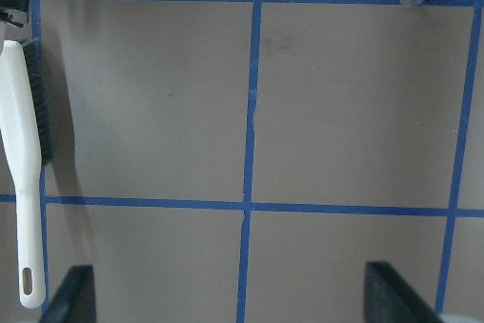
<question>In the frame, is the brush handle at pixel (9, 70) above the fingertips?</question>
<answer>Yes.</answer>
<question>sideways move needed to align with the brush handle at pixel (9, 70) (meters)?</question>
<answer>Left: 0.201 m.</answer>
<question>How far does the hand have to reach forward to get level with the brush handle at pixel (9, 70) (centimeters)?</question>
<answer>About 29.6 cm.</answer>
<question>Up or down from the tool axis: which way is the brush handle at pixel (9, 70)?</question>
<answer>Up.</answer>
